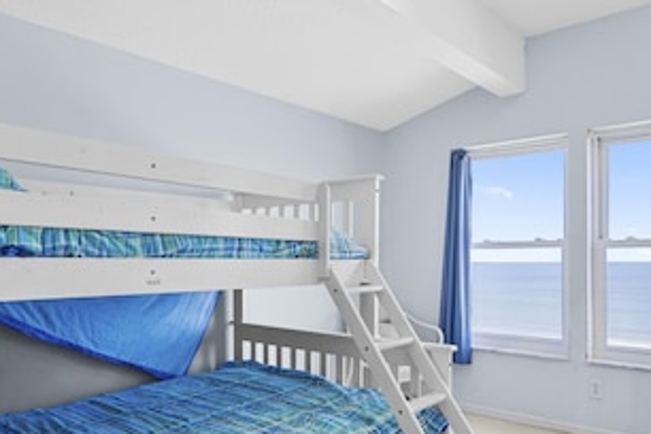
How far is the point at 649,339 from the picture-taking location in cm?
334

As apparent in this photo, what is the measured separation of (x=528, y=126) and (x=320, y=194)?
212 centimetres

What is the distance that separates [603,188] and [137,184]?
2810mm

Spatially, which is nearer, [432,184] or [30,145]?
[30,145]

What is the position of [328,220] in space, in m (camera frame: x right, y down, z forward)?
(0.02, 0.02, 2.30)

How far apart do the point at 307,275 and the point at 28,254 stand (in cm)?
103

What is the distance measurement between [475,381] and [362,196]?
2.01 meters

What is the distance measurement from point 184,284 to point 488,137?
2.82 meters

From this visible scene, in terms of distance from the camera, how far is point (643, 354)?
3.33 metres

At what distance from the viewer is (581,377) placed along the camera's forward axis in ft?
11.4

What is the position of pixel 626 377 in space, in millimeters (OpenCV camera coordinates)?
(1844, 986, 3313)

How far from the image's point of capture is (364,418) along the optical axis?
211 centimetres

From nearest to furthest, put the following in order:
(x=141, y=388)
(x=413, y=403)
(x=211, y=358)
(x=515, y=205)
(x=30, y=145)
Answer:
1. (x=30, y=145)
2. (x=413, y=403)
3. (x=141, y=388)
4. (x=211, y=358)
5. (x=515, y=205)

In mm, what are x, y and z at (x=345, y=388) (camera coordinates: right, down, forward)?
(96, 762, 2446)

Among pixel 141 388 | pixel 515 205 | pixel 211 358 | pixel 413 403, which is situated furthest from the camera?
pixel 515 205

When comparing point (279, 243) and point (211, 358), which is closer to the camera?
point (279, 243)

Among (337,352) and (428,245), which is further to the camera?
(428,245)

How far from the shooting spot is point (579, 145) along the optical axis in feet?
11.7

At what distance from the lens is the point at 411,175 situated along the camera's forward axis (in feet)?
14.6

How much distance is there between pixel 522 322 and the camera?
3915 millimetres

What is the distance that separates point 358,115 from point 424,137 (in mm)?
557

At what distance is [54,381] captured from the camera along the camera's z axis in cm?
263

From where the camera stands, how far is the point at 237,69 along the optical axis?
3367mm
